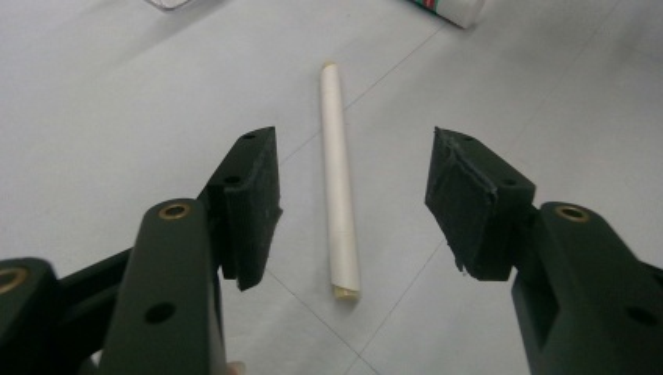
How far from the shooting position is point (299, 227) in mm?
168

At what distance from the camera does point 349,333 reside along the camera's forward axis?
0.144 meters

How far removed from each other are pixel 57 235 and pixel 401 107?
0.196m

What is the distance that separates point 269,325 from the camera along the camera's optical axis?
144mm

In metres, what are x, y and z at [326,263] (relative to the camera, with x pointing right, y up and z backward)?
(-0.002, -0.036, -0.159)

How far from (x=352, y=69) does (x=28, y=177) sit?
0.194 m

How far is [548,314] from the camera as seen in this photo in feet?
0.215

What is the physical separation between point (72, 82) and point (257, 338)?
196 mm

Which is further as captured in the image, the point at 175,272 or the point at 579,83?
the point at 579,83

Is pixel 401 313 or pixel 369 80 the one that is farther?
pixel 369 80

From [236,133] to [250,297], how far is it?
0.309 feet

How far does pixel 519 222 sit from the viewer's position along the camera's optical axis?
0.078 m

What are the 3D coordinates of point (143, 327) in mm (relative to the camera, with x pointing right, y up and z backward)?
(-28, -21, -50)

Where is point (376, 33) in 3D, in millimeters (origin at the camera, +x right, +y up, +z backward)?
(34, 113, -248)

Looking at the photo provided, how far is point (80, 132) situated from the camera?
0.626 ft

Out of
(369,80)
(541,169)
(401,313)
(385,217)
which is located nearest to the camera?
(401,313)

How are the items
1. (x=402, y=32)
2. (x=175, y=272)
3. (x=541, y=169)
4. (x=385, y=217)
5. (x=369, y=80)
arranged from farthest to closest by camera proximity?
1. (x=402, y=32)
2. (x=369, y=80)
3. (x=541, y=169)
4. (x=385, y=217)
5. (x=175, y=272)

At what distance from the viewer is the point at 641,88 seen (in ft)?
0.767

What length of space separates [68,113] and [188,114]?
0.070 m

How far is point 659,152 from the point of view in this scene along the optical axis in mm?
204

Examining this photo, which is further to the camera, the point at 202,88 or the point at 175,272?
the point at 202,88

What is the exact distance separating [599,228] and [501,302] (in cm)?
9.8

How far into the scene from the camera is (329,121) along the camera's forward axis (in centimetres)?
19.9
